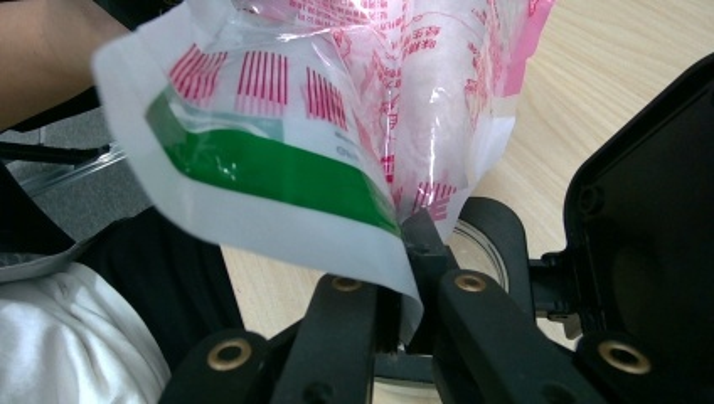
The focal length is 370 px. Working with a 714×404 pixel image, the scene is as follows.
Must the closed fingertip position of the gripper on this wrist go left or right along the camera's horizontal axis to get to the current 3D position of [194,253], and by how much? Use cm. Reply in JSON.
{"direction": "left", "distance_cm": 16.1}

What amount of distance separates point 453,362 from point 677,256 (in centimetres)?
6.8

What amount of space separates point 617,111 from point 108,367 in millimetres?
402

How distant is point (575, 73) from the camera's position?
28.4 centimetres

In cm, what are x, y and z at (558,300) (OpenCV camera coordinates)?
(7.3, 3.5, 13.1)

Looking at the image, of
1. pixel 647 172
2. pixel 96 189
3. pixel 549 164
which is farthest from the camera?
pixel 96 189

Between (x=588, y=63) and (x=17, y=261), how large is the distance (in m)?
0.519

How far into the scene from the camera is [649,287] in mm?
99

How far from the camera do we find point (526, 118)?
0.270 meters

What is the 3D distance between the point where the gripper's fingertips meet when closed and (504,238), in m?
0.059

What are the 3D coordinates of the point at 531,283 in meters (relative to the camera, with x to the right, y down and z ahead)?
(0.065, 0.030, 0.135)

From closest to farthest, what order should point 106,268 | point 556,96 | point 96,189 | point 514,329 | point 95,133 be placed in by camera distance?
1. point 514,329
2. point 556,96
3. point 106,268
4. point 96,189
5. point 95,133

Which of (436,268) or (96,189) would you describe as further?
(96,189)

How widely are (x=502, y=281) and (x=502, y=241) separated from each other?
1.6 centimetres

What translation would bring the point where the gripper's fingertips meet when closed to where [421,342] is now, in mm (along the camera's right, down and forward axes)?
(6, 23, -31)

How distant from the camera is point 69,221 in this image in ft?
3.640

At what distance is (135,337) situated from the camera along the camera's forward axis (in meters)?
0.293

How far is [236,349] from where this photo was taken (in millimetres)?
62

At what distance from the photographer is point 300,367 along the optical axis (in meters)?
0.054

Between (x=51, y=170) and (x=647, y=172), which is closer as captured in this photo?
(x=647, y=172)

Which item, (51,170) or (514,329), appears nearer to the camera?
(514,329)

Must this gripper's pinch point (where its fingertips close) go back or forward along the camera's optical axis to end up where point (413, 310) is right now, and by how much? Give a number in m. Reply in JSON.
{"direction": "back", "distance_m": 0.034}

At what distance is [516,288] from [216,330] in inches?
10.50

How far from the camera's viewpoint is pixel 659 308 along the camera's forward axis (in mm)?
95

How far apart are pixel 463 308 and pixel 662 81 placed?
0.307m

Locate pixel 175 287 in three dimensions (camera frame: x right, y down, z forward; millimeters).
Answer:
(-160, 75, 325)

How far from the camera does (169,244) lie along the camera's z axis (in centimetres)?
35.0
